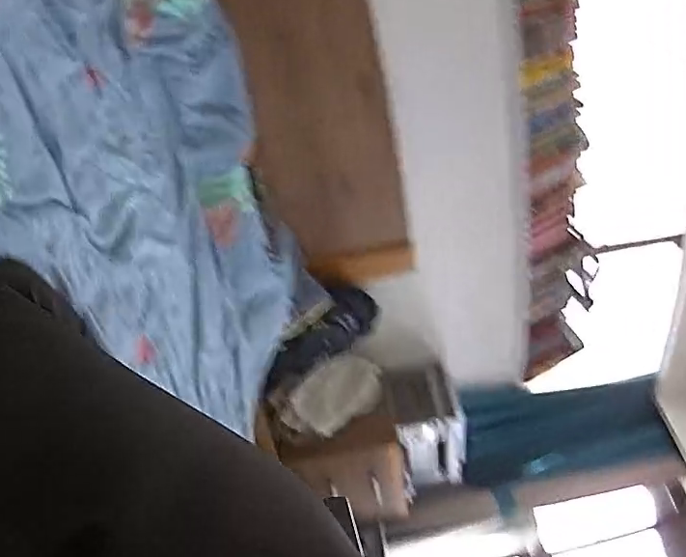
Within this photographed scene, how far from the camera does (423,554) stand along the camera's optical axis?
2.25 m

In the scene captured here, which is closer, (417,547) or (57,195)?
(57,195)

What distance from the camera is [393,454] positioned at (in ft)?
6.71

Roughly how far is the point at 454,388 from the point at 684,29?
5.619 ft

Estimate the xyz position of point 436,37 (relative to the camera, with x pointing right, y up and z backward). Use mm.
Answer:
(281, 695, -1599)

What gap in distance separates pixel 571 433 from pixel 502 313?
748mm

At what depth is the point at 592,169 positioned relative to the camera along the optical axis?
2035 millimetres

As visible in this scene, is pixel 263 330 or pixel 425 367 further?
pixel 425 367

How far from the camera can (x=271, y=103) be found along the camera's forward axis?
5.265 feet

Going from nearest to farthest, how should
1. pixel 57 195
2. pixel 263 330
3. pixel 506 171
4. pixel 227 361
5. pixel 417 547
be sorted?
pixel 57 195 → pixel 227 361 → pixel 263 330 → pixel 506 171 → pixel 417 547

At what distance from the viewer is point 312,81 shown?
158.9cm

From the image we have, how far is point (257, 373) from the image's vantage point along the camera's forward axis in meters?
1.51

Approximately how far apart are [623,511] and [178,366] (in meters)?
2.37

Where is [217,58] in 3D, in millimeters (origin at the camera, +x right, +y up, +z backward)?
(-272, 512, -1280)

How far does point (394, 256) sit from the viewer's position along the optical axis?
1940 millimetres

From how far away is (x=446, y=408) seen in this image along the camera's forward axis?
7.015 feet

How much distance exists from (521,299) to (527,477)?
0.81m
